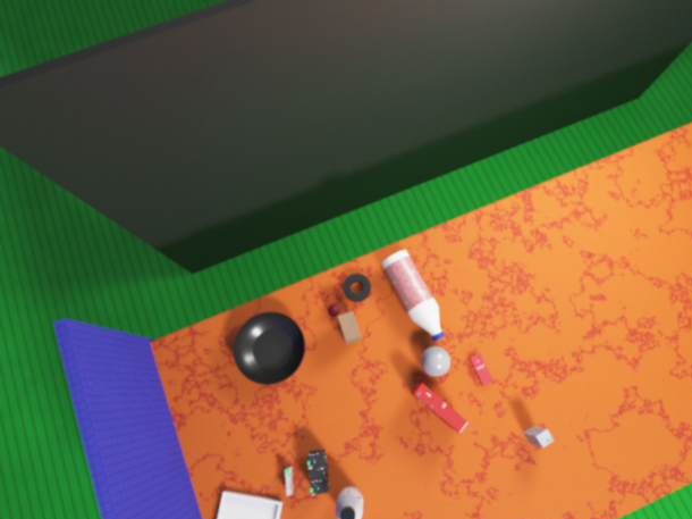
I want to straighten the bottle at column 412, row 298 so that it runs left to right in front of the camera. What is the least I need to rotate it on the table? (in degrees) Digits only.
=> 63
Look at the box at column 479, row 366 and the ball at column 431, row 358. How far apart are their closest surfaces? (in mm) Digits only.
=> 53
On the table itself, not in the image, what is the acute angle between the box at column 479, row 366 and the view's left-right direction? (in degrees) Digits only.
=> 67
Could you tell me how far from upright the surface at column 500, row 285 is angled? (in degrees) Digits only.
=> 90
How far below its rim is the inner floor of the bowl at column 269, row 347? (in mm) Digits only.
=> 42
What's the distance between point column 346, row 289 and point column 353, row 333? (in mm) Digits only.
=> 127
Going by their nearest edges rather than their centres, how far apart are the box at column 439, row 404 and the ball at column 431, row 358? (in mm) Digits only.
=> 28
